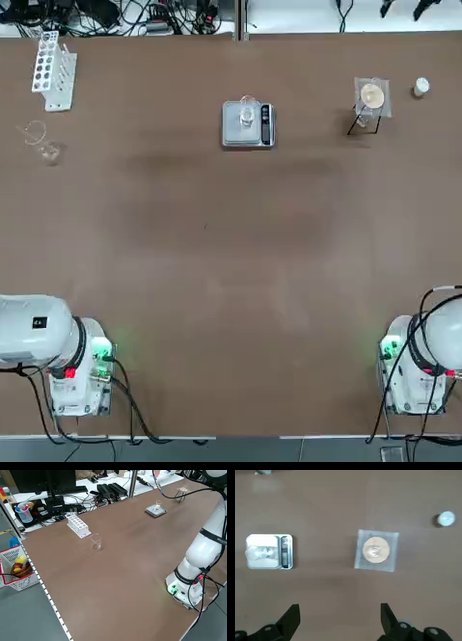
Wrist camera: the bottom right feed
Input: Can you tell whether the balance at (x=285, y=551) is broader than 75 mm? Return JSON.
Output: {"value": true}
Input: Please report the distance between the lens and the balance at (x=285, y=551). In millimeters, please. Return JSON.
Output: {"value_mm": 583}
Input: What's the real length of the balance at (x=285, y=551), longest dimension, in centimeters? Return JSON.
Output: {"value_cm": 21.2}
